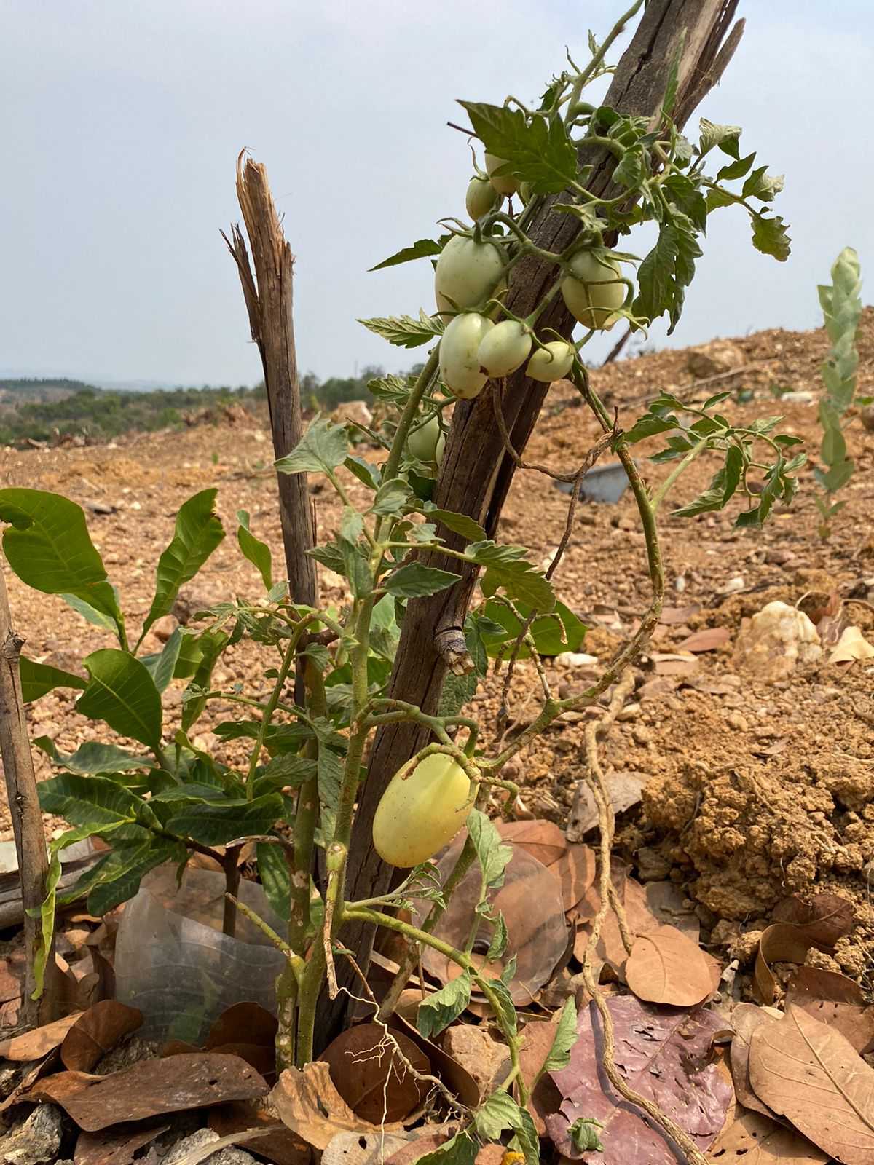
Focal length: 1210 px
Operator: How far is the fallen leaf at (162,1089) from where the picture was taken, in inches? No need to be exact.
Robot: roughly 28 in
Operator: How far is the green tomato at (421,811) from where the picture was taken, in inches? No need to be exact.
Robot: roughly 24 in
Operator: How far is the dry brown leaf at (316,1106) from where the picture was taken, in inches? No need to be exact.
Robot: roughly 27 in
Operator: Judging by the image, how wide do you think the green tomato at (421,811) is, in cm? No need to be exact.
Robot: roughly 4 cm
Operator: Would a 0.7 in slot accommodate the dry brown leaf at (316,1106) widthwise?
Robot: nope
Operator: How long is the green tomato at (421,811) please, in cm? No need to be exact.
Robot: roughly 6 cm
